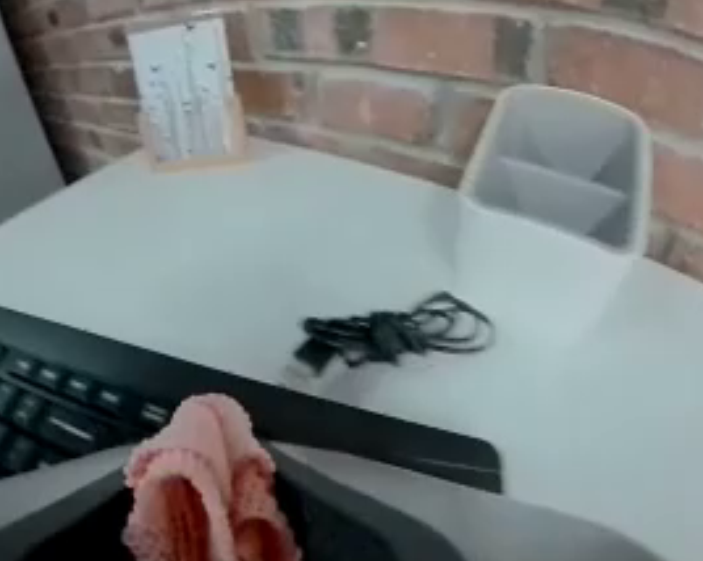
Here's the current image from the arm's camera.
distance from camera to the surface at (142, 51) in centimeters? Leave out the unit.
28.9
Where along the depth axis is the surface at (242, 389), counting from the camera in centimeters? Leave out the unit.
15.8
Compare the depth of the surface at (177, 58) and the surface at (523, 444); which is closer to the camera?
surface at (523, 444)
